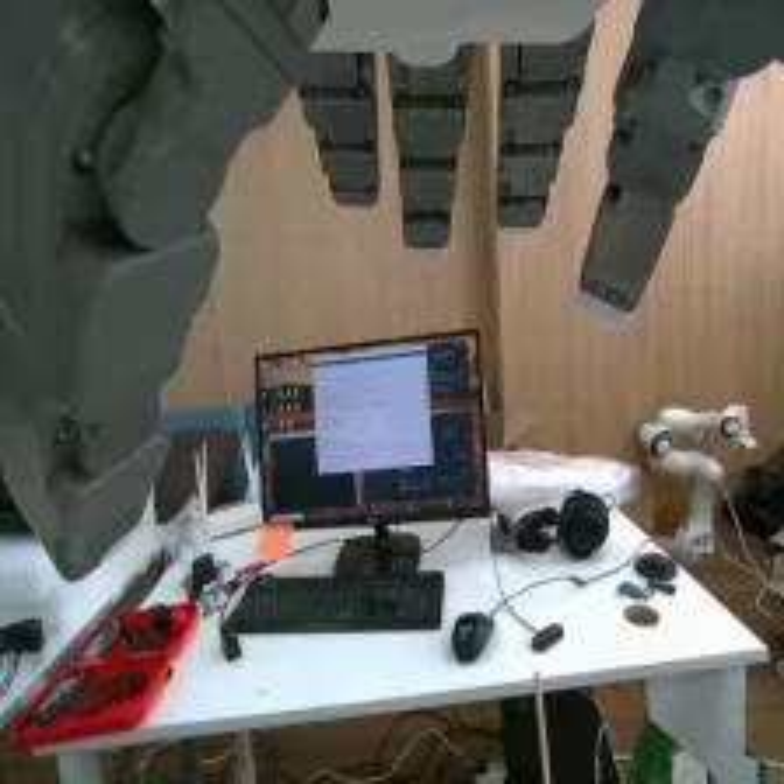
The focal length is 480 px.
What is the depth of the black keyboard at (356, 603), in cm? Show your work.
Actual size ≈ 42.0 cm
Edges: (239, 608), (441, 600)
Size in the image = √((441 − 239)² + (608 − 600)²) = 202 px
Depth = focal length × actual size ÷ size in the image = 480 × 42.0 ÷ 202 = 99.8 cm
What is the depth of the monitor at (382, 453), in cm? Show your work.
Actual size ≈ 52.3 cm
Edges: (260, 461), (483, 448)
Size in the image = √((483 − 260)² + (461 − 448)²) = 223 px
Depth = focal length × actual size ÷ size in the image = 480 × 52.3 ÷ 223 = 112.6 cm
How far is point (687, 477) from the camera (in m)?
2.465
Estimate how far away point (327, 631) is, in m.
0.915
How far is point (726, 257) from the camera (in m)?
2.638
